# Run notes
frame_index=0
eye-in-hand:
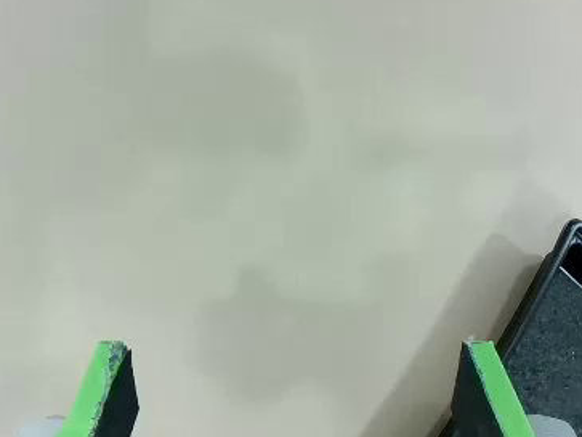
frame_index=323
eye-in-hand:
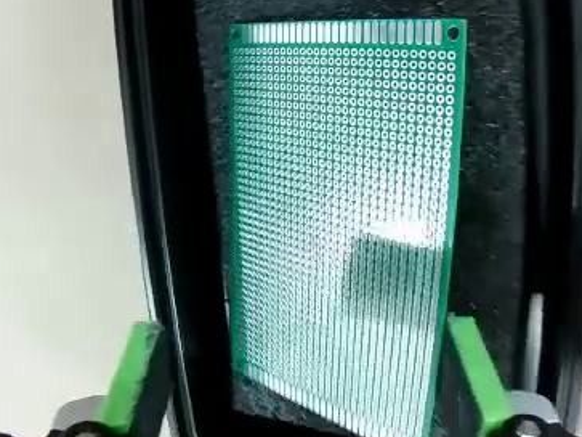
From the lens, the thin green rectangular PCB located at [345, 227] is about 6.4 inches away.
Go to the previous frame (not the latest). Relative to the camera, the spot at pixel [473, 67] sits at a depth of 11.0 inches.
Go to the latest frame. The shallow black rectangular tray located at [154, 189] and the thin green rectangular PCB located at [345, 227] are 2.4 inches apart.
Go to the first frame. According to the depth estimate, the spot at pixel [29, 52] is 9.4 inches from the camera.
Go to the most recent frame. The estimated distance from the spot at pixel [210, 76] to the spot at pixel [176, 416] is 4.7 inches.
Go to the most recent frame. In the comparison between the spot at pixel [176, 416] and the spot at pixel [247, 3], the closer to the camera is the spot at pixel [247, 3].
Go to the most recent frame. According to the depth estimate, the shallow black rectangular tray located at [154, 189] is 7.0 inches from the camera.
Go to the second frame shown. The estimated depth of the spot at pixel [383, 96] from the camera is 6.2 inches.
